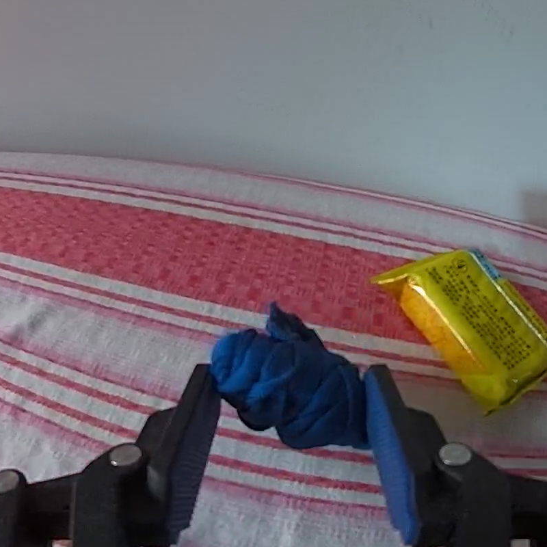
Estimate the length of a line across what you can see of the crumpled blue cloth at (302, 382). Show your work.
Actual size ~ 2.9 cm
Opposite edges: (262, 431), (329, 351)
Size in pixels = sqrt((329 - 262)**2 + (431 - 351)**2) = 104 px
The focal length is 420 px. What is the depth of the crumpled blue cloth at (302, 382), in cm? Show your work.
Distance from the camera = focal length * actual size / size in pixels = 420 * 2.9 / 104 = 11.7 cm
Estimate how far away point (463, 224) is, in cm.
24.4
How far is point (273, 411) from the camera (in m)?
0.11
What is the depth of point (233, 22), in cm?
19.6
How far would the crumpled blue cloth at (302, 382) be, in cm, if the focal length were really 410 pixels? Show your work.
Distance from the camera = focal length * actual size / size in pixels = 410 * 2.9 / 104 = 11.4 cm
